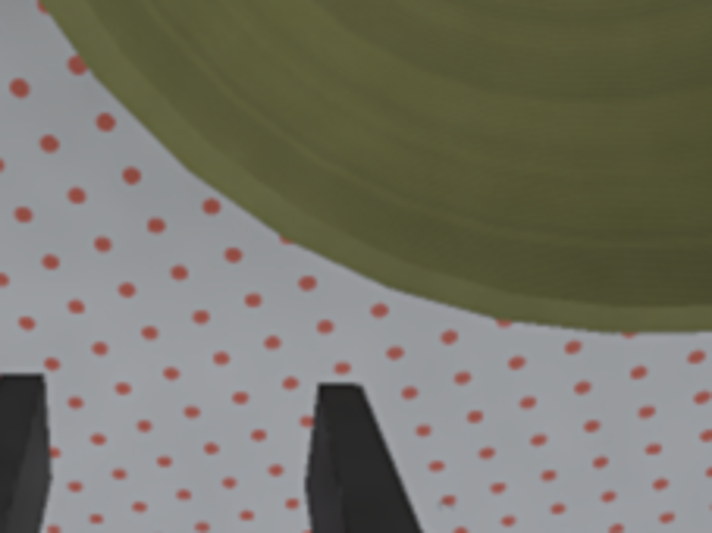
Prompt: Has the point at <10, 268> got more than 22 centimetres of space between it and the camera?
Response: no

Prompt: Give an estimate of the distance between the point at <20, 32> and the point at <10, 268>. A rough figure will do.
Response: 4 centimetres

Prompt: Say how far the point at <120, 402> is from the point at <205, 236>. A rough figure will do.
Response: 3 centimetres

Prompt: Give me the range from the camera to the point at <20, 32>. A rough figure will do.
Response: 10 centimetres

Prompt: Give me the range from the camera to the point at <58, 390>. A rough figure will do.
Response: 13 centimetres

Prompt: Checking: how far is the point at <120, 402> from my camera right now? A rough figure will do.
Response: 13 centimetres

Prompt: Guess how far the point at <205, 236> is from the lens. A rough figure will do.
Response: 11 centimetres

